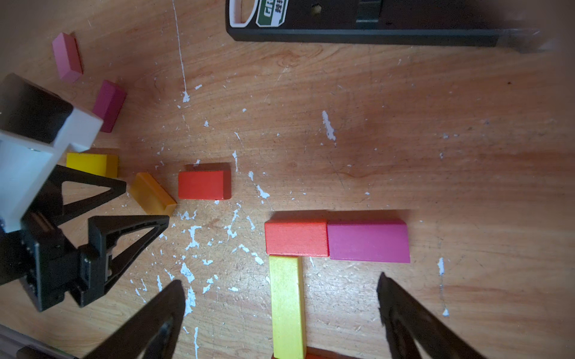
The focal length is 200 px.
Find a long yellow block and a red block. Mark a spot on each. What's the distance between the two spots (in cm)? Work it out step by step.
Long yellow block: at (288, 313), depth ≈ 18.6 cm
Red block: at (292, 237), depth ≈ 18.5 cm
Gap in the image plane ≈ 6.6 cm
Depth gap = 18.6 − 18.5 = 0.1 cm
Straight-line distance = √(gap in the image plane² + depth gap²) = √(6.6² + 0.1²) = 6.6 cm
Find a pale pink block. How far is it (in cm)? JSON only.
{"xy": [66, 55], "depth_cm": 30.0}
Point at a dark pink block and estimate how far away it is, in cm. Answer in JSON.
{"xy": [370, 241], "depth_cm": 16.3}
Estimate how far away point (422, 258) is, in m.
0.163
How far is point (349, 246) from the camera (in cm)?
16.8
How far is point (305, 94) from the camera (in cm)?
19.8
